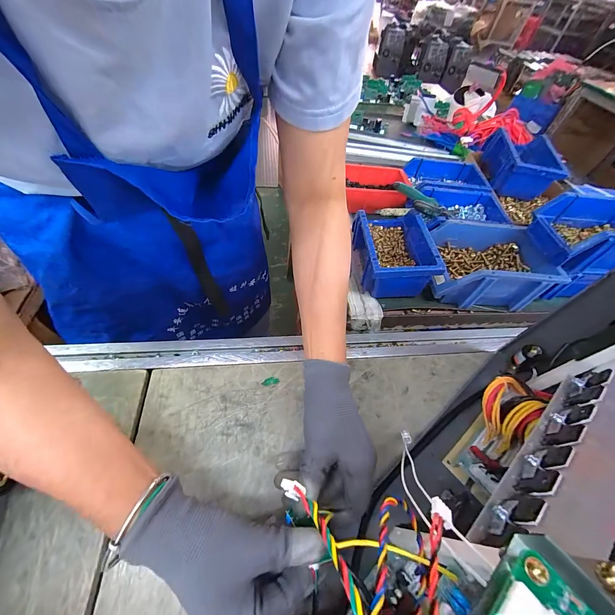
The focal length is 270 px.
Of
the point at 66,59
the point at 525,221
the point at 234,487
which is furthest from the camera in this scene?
the point at 525,221

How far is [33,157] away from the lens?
0.171m

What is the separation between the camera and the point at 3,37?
121 mm

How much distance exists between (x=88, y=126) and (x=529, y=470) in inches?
14.17

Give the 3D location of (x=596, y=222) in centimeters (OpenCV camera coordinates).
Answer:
(46.5, -13.6, 44.2)

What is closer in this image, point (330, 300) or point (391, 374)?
point (330, 300)

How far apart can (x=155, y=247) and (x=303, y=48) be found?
0.970 feet

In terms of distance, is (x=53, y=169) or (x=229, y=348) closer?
(x=53, y=169)

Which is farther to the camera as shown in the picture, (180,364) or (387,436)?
(180,364)

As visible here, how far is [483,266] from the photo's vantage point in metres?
0.464

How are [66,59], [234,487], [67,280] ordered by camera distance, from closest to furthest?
[66,59] < [234,487] < [67,280]

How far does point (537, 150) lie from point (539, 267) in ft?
1.064

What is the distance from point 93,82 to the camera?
14.2 centimetres

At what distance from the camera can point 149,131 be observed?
18.3 cm

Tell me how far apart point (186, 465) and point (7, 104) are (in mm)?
323

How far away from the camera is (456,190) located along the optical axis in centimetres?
52.8

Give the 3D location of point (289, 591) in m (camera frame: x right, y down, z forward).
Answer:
(-0.013, 0.216, 0.209)

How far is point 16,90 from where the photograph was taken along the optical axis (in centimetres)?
14.2

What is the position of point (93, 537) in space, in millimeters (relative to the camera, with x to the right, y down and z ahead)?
(-205, 220, 263)

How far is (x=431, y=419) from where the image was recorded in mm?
351

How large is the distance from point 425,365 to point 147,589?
0.388 m

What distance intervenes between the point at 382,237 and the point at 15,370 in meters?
0.475

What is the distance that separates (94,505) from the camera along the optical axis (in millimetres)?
190
